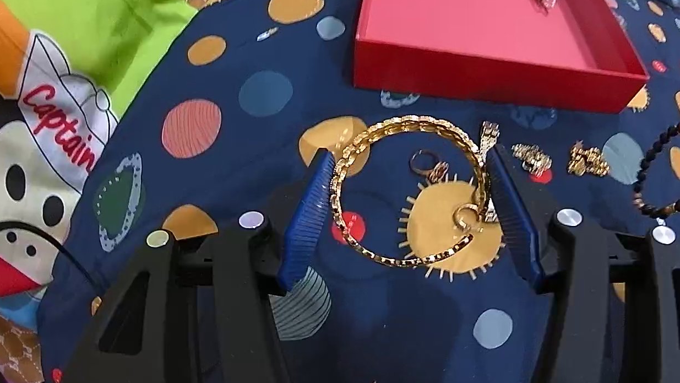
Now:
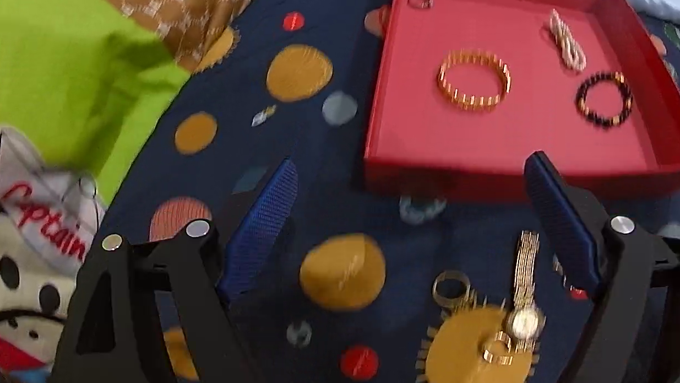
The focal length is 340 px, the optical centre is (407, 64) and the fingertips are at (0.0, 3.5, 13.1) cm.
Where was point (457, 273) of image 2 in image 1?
[430, 149]
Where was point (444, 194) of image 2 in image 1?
[417, 90]
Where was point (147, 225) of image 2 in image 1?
[160, 126]
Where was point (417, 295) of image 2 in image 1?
[397, 167]
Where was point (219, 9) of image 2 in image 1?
out of view
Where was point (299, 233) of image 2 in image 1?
[297, 115]
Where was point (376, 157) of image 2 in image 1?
[365, 40]
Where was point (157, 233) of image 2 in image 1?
[170, 133]
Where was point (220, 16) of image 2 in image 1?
out of view
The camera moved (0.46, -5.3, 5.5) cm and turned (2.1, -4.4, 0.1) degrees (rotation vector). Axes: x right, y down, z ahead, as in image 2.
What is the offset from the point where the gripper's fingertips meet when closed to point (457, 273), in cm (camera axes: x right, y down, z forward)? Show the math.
Match in image 1: (430, 149)
Lens distortion: too large to triangulate
Estimated depth ≈ 16.6 cm
Right of the camera ≈ 2.8 cm
Down from the camera ≈ 12.0 cm
From the fingertips = (right, down, depth) − fingertips = (2.8, 12.0, 16.6) − (0.0, 3.5, 13.1) = (2.8, 8.5, 3.5) cm
If I closed now, would that point be between the fingertips? no
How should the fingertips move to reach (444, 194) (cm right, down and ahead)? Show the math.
Match in image 1: (417, 90)
Lens distortion: too large to triangulate
Estimated depth ≈ 18.9 cm
Right of the camera ≈ 2.1 cm
Down from the camera ≈ 7.7 cm
From the fingertips = (right, down, depth) − fingertips = (2.1, 7.7, 18.9) − (0.0, 3.5, 13.1) = (2.1, 4.2, 5.8) cm
If I closed now, would that point be between the fingertips? no
